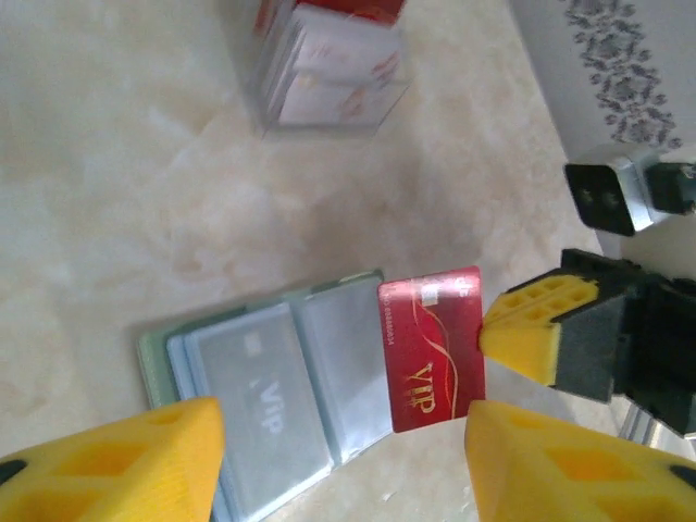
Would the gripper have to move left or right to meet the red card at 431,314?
That's right.
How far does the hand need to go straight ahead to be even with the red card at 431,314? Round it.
Estimated 11 cm.
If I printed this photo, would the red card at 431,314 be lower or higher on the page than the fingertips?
The red card at 431,314 is higher in the photo.
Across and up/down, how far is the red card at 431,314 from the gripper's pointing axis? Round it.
Shift 4 cm right and 4 cm down.
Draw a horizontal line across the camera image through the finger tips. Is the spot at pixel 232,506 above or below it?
The spot at pixel 232,506 appears below the finger tips in the camera image.
